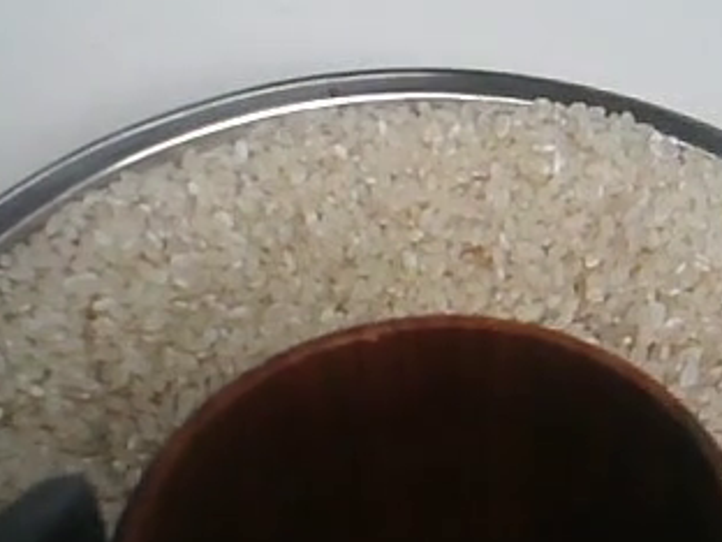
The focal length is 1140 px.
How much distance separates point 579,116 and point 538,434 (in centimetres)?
11.0

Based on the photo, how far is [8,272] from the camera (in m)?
0.215

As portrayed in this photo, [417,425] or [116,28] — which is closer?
[417,425]

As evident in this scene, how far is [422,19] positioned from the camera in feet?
0.997

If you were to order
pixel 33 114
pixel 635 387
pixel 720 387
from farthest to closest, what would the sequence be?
pixel 33 114, pixel 720 387, pixel 635 387

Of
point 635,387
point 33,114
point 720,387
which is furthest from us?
point 33,114

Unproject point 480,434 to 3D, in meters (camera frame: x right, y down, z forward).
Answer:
(0.015, 0.021, 0.145)

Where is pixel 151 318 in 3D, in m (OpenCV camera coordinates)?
(-0.039, 0.009, 0.217)

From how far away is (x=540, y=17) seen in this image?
305 millimetres

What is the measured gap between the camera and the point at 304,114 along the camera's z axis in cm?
23.8

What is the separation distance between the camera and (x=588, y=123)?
0.768 feet

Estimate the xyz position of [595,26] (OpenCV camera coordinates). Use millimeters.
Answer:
(63, -65, 304)

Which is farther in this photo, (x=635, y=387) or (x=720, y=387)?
(x=720, y=387)

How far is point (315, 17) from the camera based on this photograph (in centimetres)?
30.3

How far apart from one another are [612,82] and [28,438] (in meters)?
0.172

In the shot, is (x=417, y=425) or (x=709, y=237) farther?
(x=709, y=237)

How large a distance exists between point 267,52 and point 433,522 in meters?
0.173

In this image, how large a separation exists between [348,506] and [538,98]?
120 millimetres

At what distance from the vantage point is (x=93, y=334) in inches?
8.34

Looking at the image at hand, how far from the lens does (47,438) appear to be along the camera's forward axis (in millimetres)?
200

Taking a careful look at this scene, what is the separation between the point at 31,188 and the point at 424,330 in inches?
4.45

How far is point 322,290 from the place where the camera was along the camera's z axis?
228 mm
